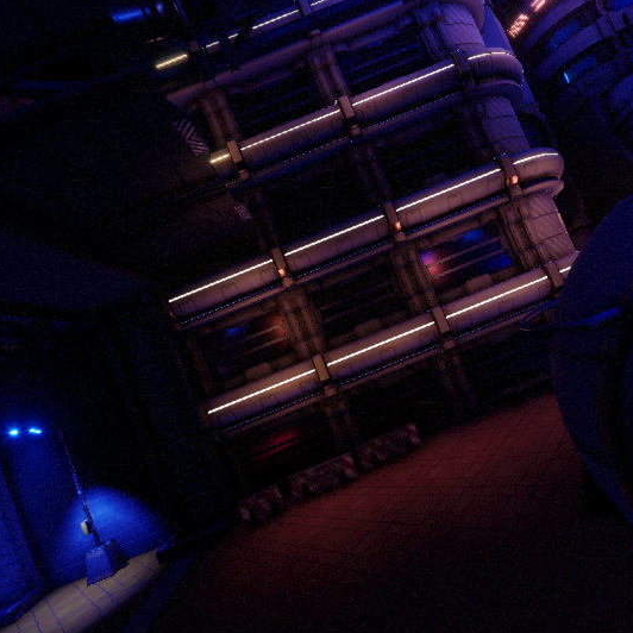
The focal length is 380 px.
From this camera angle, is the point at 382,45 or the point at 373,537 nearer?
the point at 373,537

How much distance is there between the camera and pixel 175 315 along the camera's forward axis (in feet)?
51.0

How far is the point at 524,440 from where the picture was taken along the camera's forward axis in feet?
36.2

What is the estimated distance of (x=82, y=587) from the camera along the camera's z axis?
45.5 feet

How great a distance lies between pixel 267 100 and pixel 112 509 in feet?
60.0

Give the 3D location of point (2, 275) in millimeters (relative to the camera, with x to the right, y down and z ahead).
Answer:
(-7805, -996, 9844)

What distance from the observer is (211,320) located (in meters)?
16.0

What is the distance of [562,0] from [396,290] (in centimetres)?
3021

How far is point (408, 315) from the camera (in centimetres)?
1594

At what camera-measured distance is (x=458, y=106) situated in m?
16.3

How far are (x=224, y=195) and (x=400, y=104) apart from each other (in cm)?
924

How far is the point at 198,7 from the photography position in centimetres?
666

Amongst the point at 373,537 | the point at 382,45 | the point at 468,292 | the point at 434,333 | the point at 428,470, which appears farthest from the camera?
the point at 382,45

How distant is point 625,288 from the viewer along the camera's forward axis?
474 cm

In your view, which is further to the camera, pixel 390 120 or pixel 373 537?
pixel 390 120

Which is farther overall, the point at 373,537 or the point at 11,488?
the point at 11,488

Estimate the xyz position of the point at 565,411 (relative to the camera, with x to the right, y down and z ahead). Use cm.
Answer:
(415, 158, 613)

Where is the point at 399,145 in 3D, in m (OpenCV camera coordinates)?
(3.65, -7.43, 16.84)

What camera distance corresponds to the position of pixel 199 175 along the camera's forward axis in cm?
1008

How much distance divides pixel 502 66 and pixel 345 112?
23.1 ft

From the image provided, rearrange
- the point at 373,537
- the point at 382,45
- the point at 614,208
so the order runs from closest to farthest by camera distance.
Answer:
the point at 614,208, the point at 373,537, the point at 382,45

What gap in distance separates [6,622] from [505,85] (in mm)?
27825

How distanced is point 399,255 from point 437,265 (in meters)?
1.85
